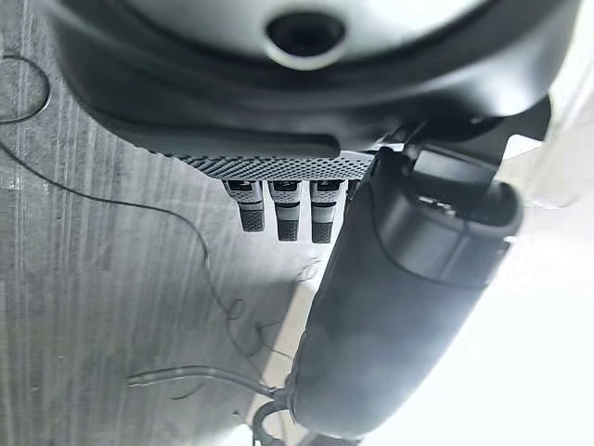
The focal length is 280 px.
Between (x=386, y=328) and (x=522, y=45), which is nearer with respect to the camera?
(x=522, y=45)

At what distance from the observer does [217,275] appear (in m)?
1.097

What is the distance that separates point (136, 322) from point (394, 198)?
1.060 m

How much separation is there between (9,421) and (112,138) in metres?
0.809

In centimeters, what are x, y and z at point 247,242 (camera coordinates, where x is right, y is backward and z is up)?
(-25.6, -113.6, -3.1)

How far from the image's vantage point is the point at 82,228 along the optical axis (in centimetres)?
64.9

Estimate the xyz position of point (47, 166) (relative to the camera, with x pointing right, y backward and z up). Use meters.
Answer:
(-0.513, -0.548, 0.132)

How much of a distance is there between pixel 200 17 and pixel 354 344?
7.3cm

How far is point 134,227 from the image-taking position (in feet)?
2.431

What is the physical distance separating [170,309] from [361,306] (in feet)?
3.532

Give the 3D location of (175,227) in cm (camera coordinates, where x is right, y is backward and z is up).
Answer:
(-40.1, -84.0, 2.2)

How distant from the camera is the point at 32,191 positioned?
21.59 inches

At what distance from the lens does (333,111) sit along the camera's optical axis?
0.054 meters

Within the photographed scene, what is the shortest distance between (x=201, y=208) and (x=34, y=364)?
577mm

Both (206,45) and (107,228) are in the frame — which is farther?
(107,228)

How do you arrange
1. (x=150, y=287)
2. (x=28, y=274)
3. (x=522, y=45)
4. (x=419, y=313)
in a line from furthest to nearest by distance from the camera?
(x=150, y=287), (x=28, y=274), (x=419, y=313), (x=522, y=45)

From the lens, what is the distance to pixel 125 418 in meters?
1.096

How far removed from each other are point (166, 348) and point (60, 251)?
0.592m

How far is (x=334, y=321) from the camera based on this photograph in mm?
74

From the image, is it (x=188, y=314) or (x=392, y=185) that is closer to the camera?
(x=392, y=185)

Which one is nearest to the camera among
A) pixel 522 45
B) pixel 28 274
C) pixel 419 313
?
pixel 522 45

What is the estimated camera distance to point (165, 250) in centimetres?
85.3

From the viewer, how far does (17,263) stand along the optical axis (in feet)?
1.913
